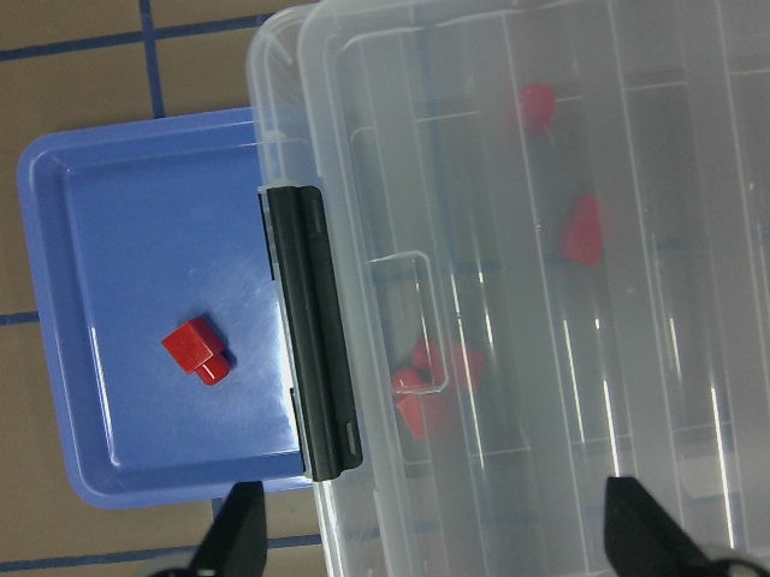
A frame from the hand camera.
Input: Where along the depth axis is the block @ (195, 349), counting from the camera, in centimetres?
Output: Approximately 48 centimetres.
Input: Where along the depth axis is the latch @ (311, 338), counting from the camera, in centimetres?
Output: Approximately 33 centimetres.
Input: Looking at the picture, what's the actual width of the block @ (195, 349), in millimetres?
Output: That'd be about 40 millimetres.
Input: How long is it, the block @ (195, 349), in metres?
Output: Approximately 0.06 metres.
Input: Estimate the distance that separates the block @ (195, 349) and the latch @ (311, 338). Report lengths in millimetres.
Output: That's roughly 195 millimetres.
